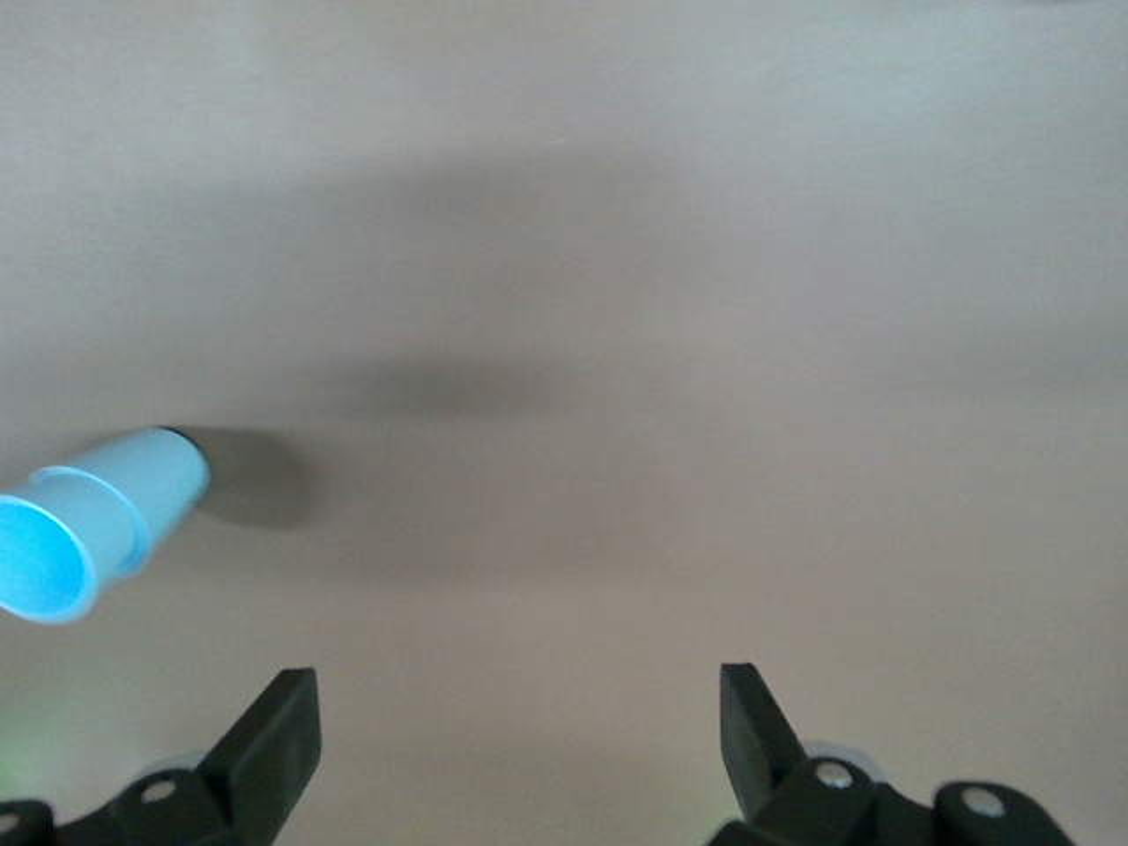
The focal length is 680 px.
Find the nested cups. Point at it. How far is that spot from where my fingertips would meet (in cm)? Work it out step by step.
Where the fingertips would meet: at (523, 674), depth ≈ 16.4 cm
Nested cups: at (97, 520), depth ≈ 37.6 cm
Ahead = object depth − fingertip depth = 37.6 − 16.4 = 21.2 cm
Right of the fingertips ≈ -25.1 cm
Down from the fingertips ≈ -0.7 cm
Straight-line distance = √(ahead² + right² + down²) = √(21.2² + (-25.1)² + (-0.7)²) = 32.9 cm
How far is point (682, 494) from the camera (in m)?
0.449
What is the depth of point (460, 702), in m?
0.549
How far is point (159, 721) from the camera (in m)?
0.602
